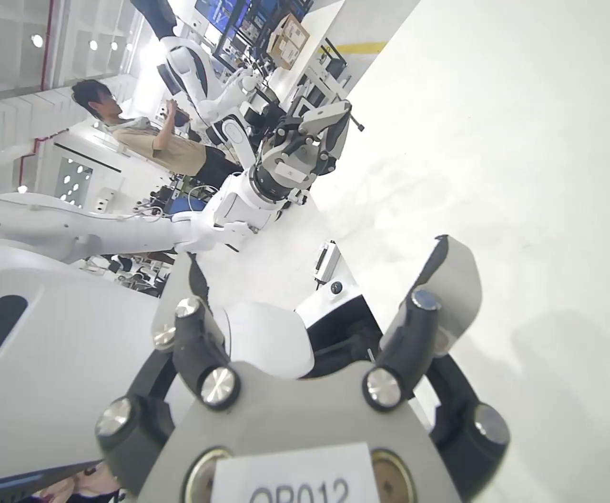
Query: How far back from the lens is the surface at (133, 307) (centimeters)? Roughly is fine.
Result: 33 centimeters
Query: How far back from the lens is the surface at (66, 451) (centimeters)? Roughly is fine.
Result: 22 centimeters
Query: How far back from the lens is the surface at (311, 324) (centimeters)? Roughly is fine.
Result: 84 centimeters
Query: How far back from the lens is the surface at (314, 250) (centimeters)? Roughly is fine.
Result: 165 centimeters
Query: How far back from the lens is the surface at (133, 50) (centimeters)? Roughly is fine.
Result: 456 centimeters
